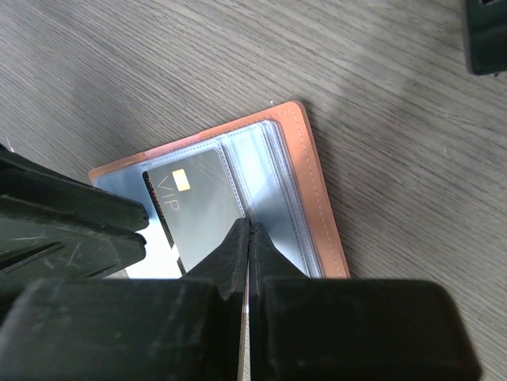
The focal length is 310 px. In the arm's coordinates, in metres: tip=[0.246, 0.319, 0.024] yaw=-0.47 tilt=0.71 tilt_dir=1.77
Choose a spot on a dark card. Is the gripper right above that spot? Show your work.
Dark card: pixel (198, 206)
Where the gripper would land: (259, 219)
Gap right in the picture ≈ -0.030 m
Gap up in the picture ≈ 0.005 m
Picture right, in the arm's axes = (cos(yaw), sin(yaw)) = (cos(-0.47), sin(-0.47)) = (0.892, -0.453)
Picture up, in the arm's axes = (-sin(yaw), cos(yaw)) = (0.453, 0.892)
Move = gap right * picture right + gap up * picture up = -0.030 * (0.892, -0.453) + 0.005 * (0.453, 0.892) = (-0.024, 0.018) m
New position = tip + move = (0.246, 0.319) + (-0.024, 0.018) = (0.222, 0.337) m
Length of the move = sqrt((-0.024)^2 + 0.018^2) = 0.030 m
Lined up (within 0.02 m)? 0.030 >= 0.02, so no
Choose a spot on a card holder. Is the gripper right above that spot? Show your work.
Card holder: pixel (285, 198)
Where the gripper would land: (259, 219)
Gap right in the picture ≈ 0.018 m
Gap up in the picture ≈ 0.018 m
Picture right, in the arm's axes = (cos(yaw), sin(yaw)) = (cos(-0.47), sin(-0.47)) = (0.892, -0.453)
Picture up, in the arm's axes = (-sin(yaw), cos(yaw)) = (0.453, 0.892)
Move = gap right * picture right + gap up * picture up = 0.018 * (0.892, -0.453) + 0.018 * (0.453, 0.892) = (0.024, 0.008) m
New position = tip + move = (0.246, 0.319) + (0.024, 0.008) = (0.270, 0.327) m
Length of the move = sqrt(0.024^2 + 0.008^2) = 0.025 m
Lined up (within 0.02 m)? 0.025 >= 0.02, so no
